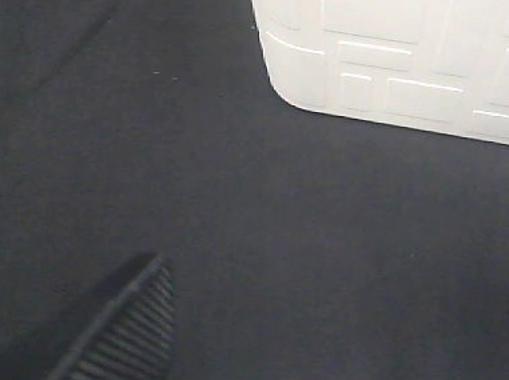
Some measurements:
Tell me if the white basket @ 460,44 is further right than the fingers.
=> yes
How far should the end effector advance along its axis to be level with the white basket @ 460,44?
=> Roughly 20.4cm ahead of the tips.
